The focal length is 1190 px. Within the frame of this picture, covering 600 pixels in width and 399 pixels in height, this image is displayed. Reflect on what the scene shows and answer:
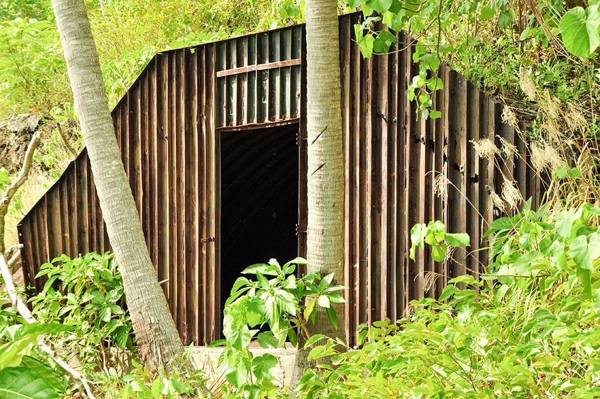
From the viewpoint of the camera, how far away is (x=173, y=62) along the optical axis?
480 inches

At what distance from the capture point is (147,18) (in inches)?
817

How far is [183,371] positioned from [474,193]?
2470 millimetres

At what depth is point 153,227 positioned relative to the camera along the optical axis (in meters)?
12.5

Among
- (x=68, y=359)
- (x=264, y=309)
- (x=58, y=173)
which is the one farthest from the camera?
(x=58, y=173)

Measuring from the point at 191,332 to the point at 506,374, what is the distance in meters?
7.76

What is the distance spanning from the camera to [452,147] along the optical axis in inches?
347

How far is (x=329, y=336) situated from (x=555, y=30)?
2.23 m

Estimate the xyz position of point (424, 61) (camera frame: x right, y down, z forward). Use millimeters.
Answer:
(878, -973, 8367)

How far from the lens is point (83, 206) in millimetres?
13320

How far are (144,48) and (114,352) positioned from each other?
726cm

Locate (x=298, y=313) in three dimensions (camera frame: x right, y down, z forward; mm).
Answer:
(-9, 668, 6949)

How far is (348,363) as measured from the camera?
5.70 metres

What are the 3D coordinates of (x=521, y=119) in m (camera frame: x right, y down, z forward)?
(1.56, -0.57, 8.37)

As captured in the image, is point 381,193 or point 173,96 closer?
point 381,193

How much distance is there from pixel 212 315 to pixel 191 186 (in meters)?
1.33

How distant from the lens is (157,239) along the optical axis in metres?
12.4

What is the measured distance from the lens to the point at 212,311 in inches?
458

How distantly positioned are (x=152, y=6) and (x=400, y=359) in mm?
16619

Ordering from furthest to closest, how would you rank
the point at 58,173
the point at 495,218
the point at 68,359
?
1. the point at 58,173
2. the point at 68,359
3. the point at 495,218

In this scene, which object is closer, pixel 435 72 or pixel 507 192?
pixel 507 192

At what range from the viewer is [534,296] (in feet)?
17.8

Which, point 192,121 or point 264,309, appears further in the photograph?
point 192,121
